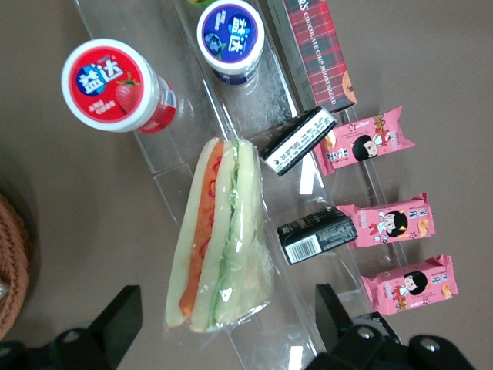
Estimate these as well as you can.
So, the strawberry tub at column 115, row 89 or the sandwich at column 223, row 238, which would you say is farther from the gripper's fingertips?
The strawberry tub.
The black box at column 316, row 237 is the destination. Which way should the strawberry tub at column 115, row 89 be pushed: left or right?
Right.
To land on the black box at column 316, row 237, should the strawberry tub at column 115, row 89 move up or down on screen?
Down.
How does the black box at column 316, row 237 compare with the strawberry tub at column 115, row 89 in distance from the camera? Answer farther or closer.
Farther.
